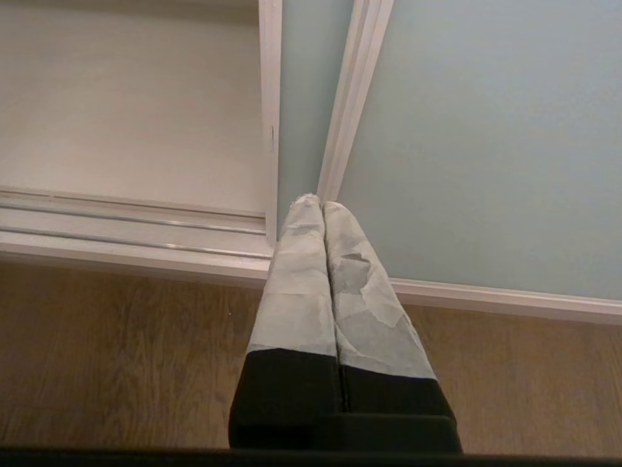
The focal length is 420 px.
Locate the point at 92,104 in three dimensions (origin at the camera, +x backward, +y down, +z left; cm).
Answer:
(-74.6, -24.0, 40.6)

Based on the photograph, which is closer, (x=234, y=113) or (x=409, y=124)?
(x=409, y=124)

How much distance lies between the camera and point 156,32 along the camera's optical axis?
833mm

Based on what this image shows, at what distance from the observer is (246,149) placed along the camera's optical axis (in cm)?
74.2

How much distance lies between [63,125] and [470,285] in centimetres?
74.9

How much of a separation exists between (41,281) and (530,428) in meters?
0.847

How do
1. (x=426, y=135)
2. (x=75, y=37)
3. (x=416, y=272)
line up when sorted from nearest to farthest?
(x=426, y=135), (x=416, y=272), (x=75, y=37)

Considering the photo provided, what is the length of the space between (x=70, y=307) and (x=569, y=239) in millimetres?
736

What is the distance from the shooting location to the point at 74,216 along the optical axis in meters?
0.667

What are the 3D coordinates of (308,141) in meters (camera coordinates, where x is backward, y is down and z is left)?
(-0.414, -0.091, 0.003)

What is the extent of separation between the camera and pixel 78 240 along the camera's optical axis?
65.2 centimetres

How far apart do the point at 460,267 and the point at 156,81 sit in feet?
2.094

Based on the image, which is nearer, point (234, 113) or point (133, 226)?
point (133, 226)

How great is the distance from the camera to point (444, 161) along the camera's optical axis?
1.236 feet

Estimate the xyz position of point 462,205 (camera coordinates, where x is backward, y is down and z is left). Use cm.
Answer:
(-44.5, -2.9, -15.6)

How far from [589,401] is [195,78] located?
0.901m

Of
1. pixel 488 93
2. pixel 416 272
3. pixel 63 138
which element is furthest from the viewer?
pixel 63 138

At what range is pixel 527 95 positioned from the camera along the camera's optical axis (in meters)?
0.302

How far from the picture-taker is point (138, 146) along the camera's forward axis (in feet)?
2.365

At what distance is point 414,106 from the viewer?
1.032 feet

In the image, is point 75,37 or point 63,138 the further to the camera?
point 75,37

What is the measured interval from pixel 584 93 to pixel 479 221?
19.4 centimetres

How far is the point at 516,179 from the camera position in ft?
1.308
